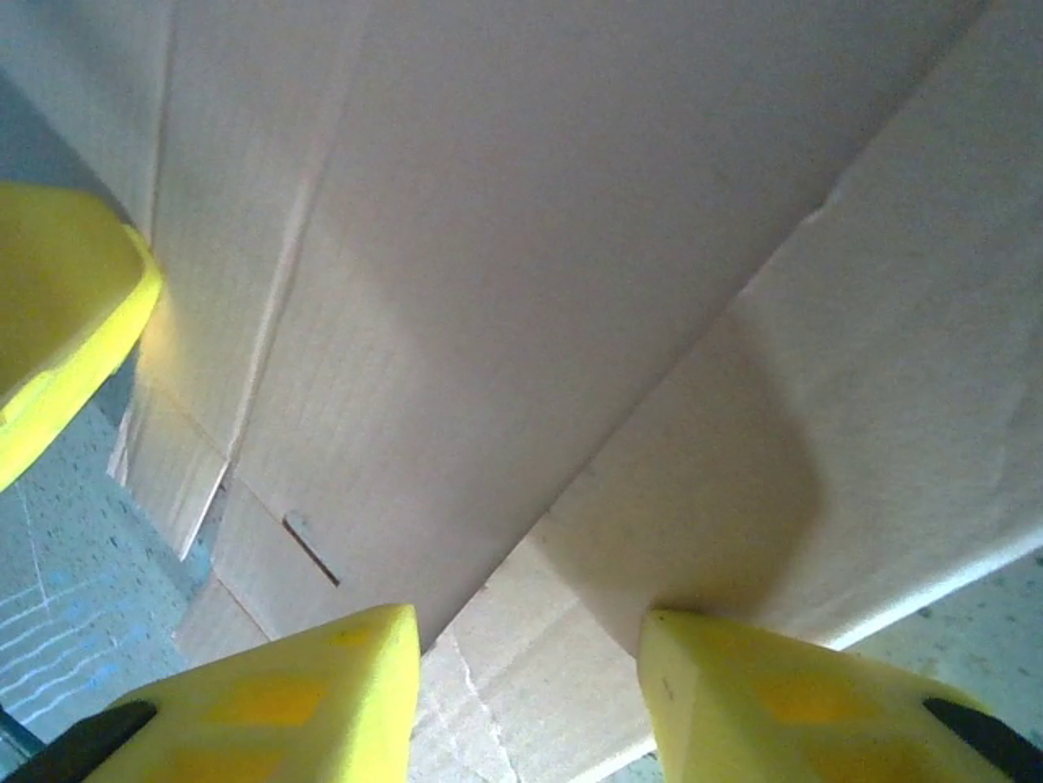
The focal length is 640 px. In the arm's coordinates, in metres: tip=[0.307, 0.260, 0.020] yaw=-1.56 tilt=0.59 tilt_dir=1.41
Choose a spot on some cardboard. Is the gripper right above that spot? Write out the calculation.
Cardboard: at (831, 465)
Spot straight below the gripper: (572, 592)
Error right in the image ≈ 0.033 m
Error up in the image ≈ 0.032 m
Image right, in the arm's axes = (cos(yaw), sin(yaw)) = (cos(-1.56), sin(-1.56)) = (0.011, -1.000)
Image up, in the arm's axes = (-sin(yaw), cos(yaw)) = (1.000, 0.011)
Move = error right × image right + error up × image up = 0.033 × (0.011, -1.000) + 0.032 × (1.000, 0.011) = (0.032, -0.033) m
New position = tip + move = (0.307, 0.260) + (0.032, -0.033) = (0.339, 0.227) m
Distance to move = √(0.032² + (-0.033)²) = 0.046 m
Lined up (within 0.02 m)? 0.046 ≥ 0.02, so no
